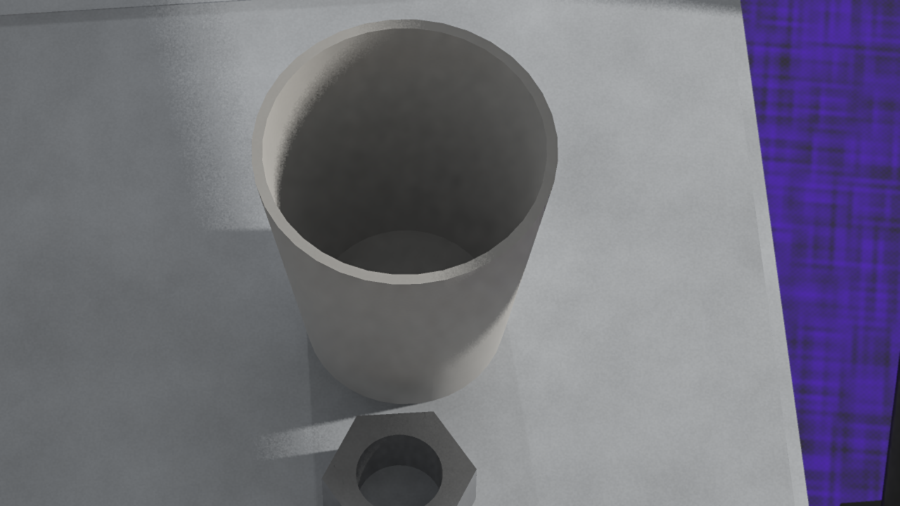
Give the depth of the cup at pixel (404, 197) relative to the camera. 1.164 metres
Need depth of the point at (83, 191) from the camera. 1.188 metres
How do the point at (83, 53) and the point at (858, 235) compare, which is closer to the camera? the point at (83, 53)
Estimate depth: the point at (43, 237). 1.180 metres
